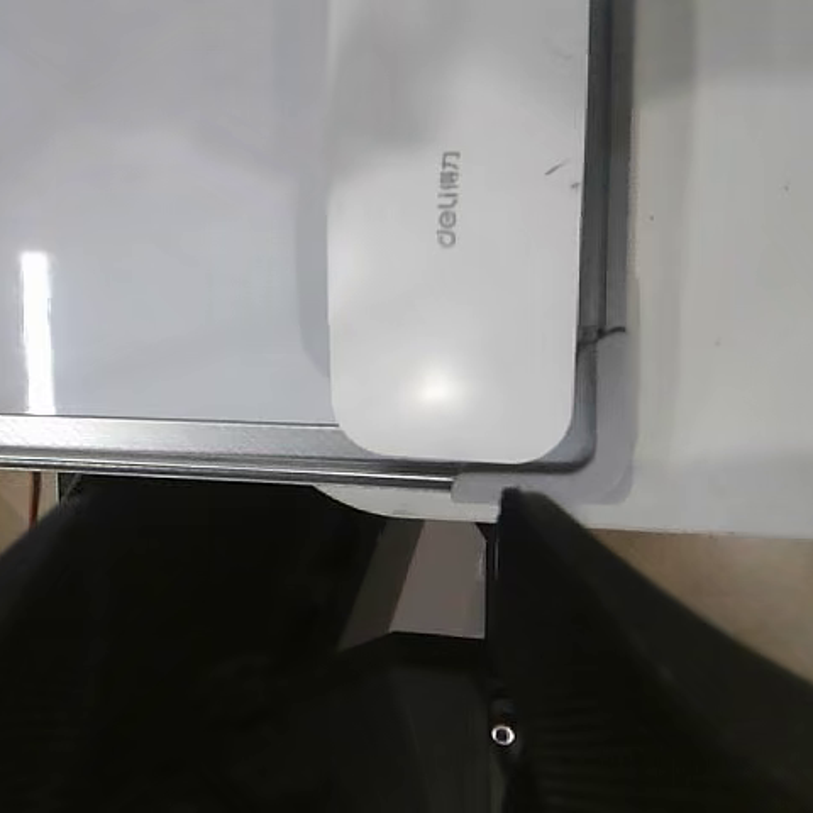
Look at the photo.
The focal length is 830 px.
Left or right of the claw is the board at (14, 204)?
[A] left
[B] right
[A] left
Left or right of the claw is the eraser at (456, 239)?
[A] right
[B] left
[A] right
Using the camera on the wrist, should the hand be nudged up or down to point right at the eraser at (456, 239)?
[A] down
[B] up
[B] up
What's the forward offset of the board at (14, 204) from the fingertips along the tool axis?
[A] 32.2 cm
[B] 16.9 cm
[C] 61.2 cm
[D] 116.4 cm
[B] 16.9 cm
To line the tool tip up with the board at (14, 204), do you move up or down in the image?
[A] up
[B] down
[A] up
